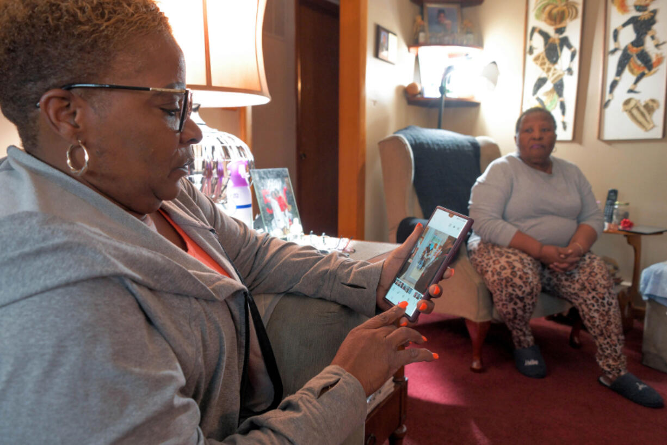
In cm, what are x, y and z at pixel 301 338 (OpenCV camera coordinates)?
(-6, 23, 88)

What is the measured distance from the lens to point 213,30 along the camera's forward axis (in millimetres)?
1026

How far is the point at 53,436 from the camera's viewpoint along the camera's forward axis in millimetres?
388

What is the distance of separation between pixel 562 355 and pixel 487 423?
2.57ft

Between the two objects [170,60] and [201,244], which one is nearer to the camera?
[170,60]

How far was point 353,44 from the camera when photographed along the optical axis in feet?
8.04

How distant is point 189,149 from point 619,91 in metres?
2.84

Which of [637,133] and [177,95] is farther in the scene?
[637,133]

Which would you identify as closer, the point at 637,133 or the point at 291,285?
the point at 291,285

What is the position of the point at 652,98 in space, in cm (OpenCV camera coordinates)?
(181, -70, 255)

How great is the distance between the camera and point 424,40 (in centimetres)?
299

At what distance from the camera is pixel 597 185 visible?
2803 mm

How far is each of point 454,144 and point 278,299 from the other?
6.61 ft

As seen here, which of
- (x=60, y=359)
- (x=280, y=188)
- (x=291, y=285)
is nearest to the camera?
(x=60, y=359)

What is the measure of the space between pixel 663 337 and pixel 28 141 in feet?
7.85

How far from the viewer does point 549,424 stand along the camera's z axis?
62.9 inches

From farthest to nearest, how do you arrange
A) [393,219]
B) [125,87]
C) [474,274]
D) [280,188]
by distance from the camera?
[393,219], [474,274], [280,188], [125,87]

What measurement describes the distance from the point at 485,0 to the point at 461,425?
2812 millimetres

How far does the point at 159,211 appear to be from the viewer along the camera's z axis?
77 cm

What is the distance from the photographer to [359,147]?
2555 mm

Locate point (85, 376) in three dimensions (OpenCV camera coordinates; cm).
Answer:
(-22, 14, 40)

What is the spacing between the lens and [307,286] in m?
0.95

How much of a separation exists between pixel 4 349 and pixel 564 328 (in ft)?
8.77
